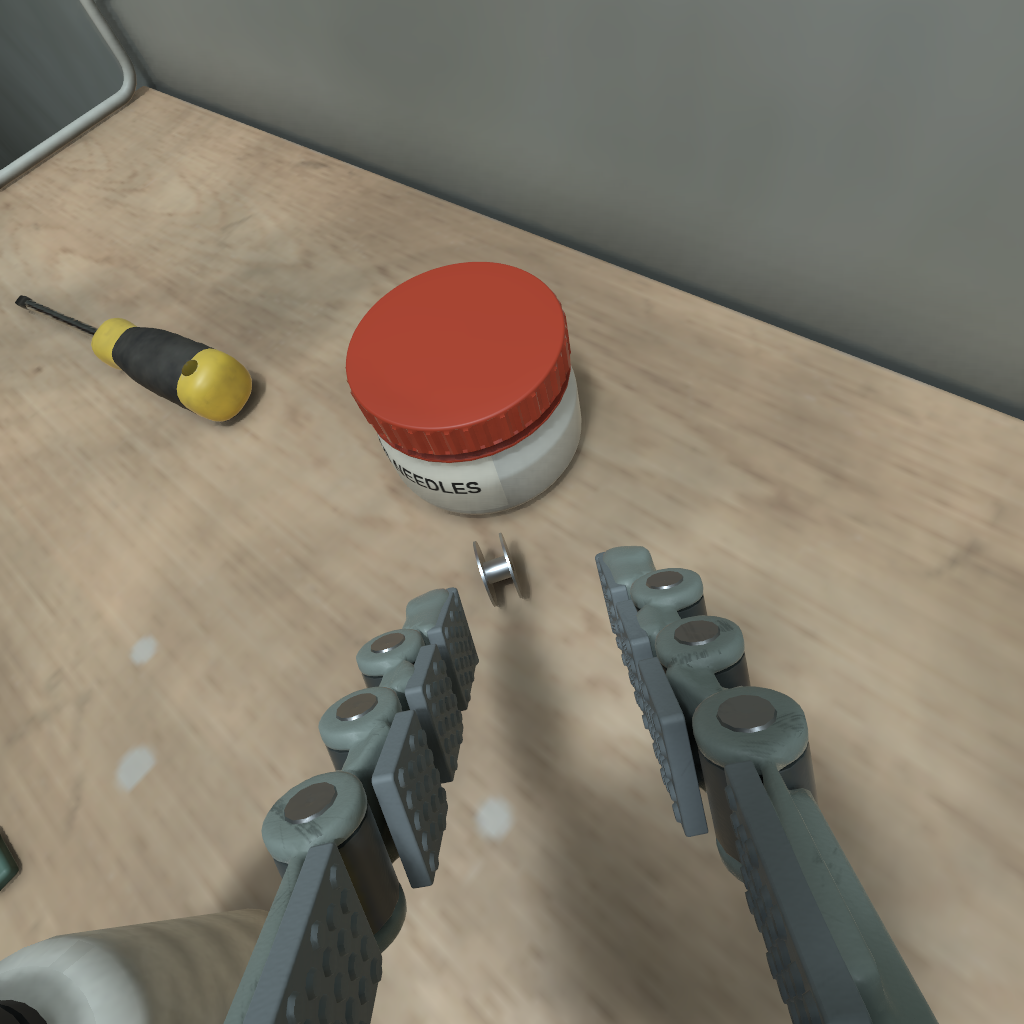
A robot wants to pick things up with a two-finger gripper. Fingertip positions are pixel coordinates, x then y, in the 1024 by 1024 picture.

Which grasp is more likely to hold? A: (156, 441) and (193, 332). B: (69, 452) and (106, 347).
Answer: A

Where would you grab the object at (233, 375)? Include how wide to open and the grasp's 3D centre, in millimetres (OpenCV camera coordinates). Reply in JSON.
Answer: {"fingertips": [[140, 415], [207, 343]], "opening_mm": 52, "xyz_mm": [-175, -69, 328]}

